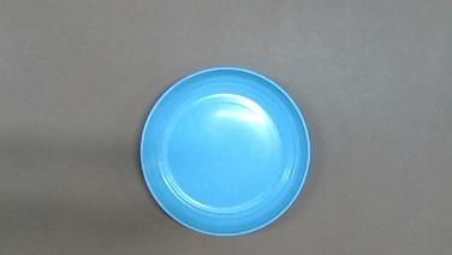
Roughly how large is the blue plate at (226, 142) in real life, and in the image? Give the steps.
True span ≈ 19.8 cm
Edge pixels: (225, 67), (225, 235)
Apparent span = 235 − 67 = 168 px
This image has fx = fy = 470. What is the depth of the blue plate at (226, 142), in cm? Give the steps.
Distance from the camera = focal length × true span ÷ apparent span = 470 × 19.8 ÷ 168 = 55.4 cm
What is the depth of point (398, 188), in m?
0.571
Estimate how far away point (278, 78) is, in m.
0.558
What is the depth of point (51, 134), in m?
0.566
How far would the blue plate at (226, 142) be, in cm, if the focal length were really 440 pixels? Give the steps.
Distance from the camera = focal length × true span ÷ apparent span = 440 × 19.8 ÷ 168 = 51.9 cm
